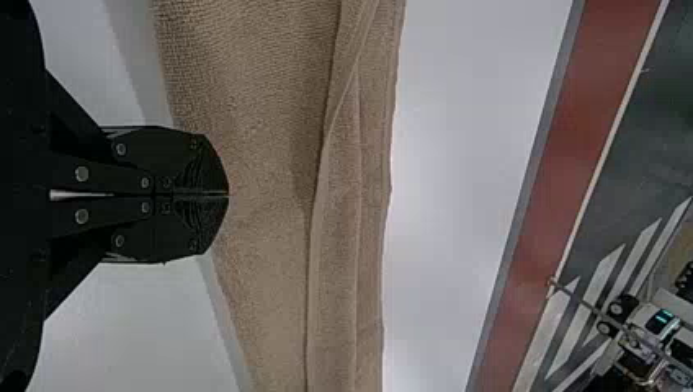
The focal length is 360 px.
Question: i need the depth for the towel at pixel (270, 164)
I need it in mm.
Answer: 248 millimetres

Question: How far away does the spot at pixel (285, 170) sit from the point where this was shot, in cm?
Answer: 26 centimetres

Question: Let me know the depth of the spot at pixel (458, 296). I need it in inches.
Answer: 20 inches

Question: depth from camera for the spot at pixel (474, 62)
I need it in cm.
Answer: 32 centimetres

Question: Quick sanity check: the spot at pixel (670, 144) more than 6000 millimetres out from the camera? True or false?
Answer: false

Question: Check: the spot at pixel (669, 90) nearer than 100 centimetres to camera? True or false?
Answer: false

